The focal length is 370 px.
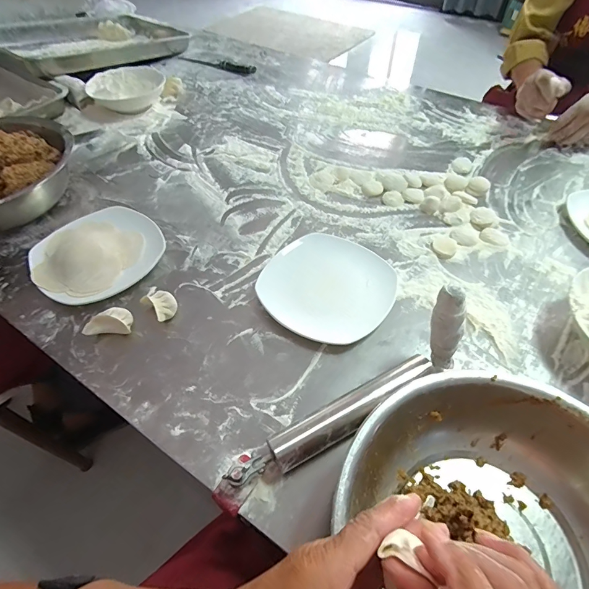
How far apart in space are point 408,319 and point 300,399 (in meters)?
0.183

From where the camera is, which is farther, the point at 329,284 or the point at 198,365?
the point at 329,284

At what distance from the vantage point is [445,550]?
17.8 centimetres

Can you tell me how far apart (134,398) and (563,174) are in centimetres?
82.3

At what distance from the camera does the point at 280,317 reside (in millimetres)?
494

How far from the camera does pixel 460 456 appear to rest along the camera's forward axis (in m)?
0.386

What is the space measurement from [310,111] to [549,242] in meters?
0.563

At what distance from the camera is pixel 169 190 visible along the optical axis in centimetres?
67.5

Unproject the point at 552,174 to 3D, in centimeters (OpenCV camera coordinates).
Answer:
(48.8, -22.8, 69.7)

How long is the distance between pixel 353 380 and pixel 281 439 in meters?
0.120

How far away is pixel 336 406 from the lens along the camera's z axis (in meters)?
0.395

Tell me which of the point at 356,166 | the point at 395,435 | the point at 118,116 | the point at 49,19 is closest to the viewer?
the point at 395,435

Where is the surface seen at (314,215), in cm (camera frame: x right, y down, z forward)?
(3.4, -13.5, 62.9)

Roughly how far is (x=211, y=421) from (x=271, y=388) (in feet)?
0.251

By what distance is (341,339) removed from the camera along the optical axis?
18.69 inches

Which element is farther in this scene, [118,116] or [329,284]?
[118,116]

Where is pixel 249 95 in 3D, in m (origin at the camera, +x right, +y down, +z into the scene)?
(-0.112, -0.489, 0.904)

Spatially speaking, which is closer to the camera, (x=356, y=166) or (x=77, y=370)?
(x=77, y=370)

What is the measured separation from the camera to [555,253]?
567 mm

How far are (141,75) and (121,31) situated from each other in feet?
1.115

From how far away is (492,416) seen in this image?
37.7cm

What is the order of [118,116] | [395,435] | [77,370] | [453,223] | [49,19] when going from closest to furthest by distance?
1. [395,435]
2. [77,370]
3. [453,223]
4. [118,116]
5. [49,19]

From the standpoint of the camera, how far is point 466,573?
6.61 inches
